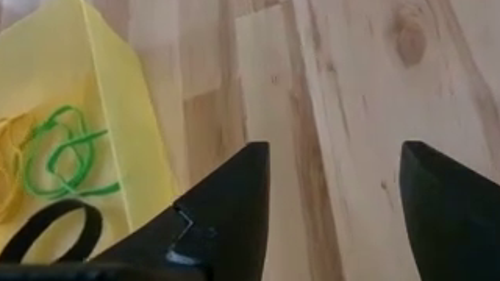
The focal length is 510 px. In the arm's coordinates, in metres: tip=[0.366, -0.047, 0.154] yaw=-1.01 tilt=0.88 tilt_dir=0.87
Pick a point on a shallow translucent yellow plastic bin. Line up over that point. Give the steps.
Shallow translucent yellow plastic bin: pixel (57, 61)
Where the gripper would land: (441, 265)
Offset right in the picture ~ -0.246 m
Offset up in the picture ~ 0.146 m
Picture right, in the arm's axes = (cos(yaw), sin(yaw)) = (cos(-1.01), sin(-1.01)) = (0.532, -0.847)
Picture up, in the arm's axes = (-sin(yaw), cos(yaw)) = (0.847, 0.532)
Move = offset right * picture right + offset up * picture up = -0.246 * (0.532, -0.847) + 0.146 * (0.847, 0.532) = (-0.007, 0.286) m
Goal = tip + move = (0.366, -0.047) + (-0.007, 0.286) = (0.359, 0.239) m
Distance to move = sqrt((-0.007)**2 + 0.286**2) = 0.286 m
Lined up before the move (within 0.02 m)? 0.286 >= 0.02, so no
